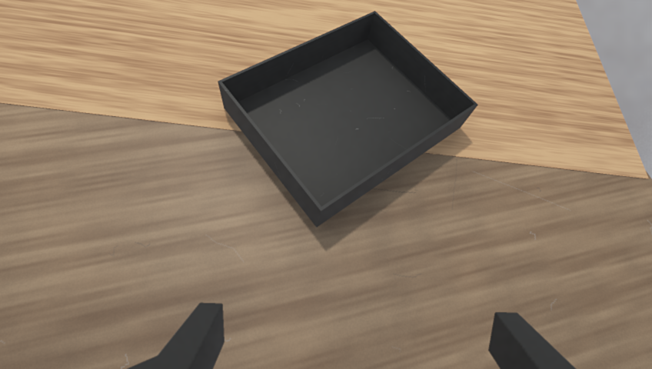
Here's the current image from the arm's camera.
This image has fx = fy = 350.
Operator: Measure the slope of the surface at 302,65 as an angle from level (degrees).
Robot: About 89°.
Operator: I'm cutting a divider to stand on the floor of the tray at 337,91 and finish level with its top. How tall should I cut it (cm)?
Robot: About 2.3 centimeters.
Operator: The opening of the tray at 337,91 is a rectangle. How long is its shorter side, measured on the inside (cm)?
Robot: About 9.9 centimeters.
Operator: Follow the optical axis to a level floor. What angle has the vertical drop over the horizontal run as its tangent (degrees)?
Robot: About 63°.
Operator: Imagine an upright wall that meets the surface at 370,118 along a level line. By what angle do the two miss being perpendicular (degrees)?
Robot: About 0°.
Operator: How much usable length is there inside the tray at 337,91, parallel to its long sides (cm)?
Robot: About 12.4 centimeters.
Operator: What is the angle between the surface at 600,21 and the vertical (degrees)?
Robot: About 0°.
